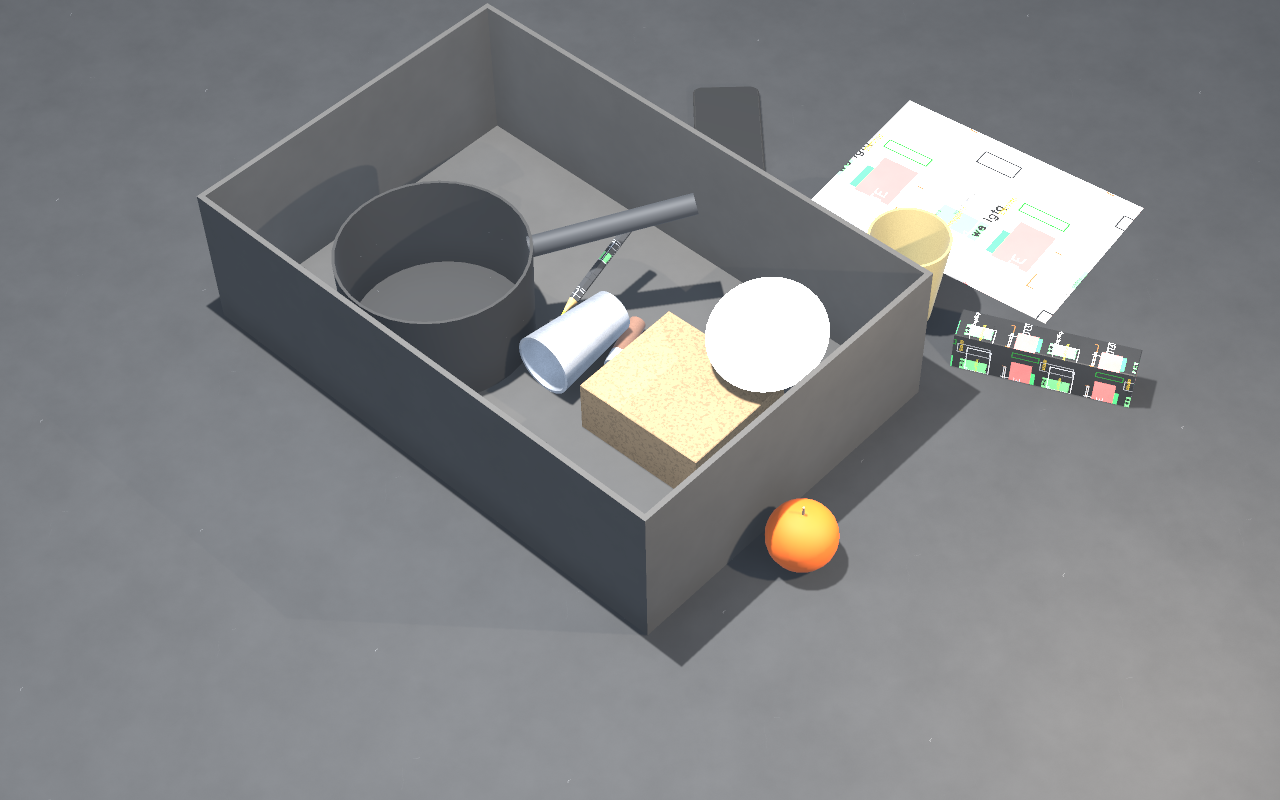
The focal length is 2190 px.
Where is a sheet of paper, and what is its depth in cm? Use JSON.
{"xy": [986, 206], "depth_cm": 237.0}
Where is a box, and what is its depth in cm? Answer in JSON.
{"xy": [1045, 357], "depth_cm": 216.6}
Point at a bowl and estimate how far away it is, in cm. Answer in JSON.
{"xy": [767, 334], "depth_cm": 214.0}
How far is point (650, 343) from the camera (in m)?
2.157
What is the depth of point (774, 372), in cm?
212.3
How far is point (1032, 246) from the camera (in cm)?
233.0
